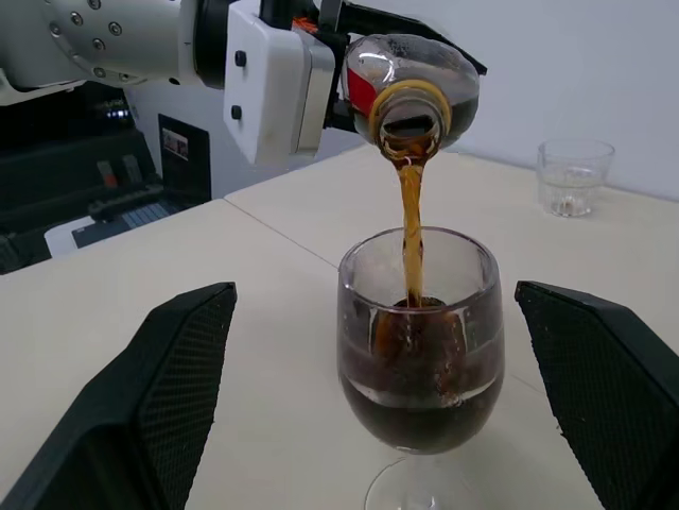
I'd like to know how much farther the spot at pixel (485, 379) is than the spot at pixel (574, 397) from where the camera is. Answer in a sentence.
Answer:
The spot at pixel (485, 379) is 71mm farther back.
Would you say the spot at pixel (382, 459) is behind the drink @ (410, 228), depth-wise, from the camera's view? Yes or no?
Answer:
Yes
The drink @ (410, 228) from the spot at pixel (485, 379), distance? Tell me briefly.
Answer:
Close to 61mm.
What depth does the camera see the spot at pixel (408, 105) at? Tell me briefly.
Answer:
Roughly 137mm from the viewpoint.
